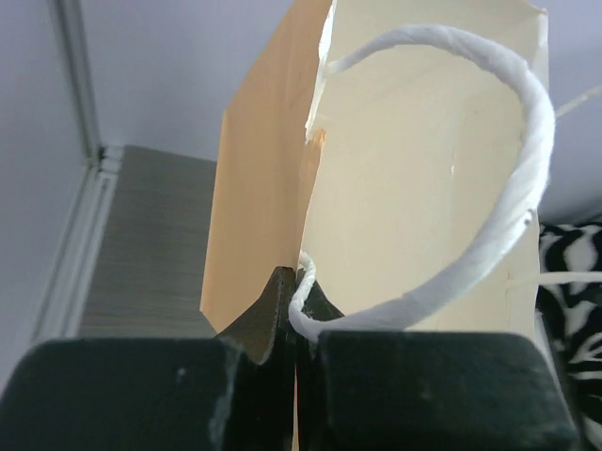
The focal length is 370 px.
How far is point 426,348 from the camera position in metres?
0.03

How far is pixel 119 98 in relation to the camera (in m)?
0.60

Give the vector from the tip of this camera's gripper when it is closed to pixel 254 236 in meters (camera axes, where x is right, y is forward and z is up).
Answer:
(-0.019, 0.028, 0.014)

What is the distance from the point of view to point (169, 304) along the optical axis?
583 mm

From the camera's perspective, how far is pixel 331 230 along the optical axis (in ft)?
0.92

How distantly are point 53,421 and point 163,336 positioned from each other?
58.3 cm

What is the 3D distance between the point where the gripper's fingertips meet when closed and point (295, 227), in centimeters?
1.9

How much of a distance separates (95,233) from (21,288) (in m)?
0.14

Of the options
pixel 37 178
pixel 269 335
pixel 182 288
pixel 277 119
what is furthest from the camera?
pixel 182 288

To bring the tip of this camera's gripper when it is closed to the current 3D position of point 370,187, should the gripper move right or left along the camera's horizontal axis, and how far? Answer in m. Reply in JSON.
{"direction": "right", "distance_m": 0.059}

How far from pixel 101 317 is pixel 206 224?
22.7 cm

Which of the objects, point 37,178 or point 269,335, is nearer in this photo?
point 269,335

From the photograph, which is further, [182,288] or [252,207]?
[182,288]

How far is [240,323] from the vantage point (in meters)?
0.09

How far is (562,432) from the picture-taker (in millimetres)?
29

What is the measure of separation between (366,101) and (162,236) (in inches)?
18.04

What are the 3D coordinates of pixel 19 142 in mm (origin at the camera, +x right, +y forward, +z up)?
(-315, 406, 95)

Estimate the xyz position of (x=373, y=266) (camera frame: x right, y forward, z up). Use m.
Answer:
(0.056, 0.288, -0.030)

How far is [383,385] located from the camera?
3.1cm

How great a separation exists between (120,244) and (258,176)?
503 millimetres

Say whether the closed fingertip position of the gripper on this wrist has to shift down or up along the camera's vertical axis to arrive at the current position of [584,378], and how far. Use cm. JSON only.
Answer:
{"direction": "down", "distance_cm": 29.0}

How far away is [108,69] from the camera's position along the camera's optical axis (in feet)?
1.80

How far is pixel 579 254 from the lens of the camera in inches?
32.27

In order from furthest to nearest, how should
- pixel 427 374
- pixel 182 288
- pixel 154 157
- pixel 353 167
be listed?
pixel 154 157, pixel 182 288, pixel 353 167, pixel 427 374

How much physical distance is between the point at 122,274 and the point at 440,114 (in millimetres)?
511

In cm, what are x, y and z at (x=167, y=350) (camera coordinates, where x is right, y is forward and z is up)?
(-1.2, 3.3, -1.1)

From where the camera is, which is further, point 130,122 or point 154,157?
point 154,157
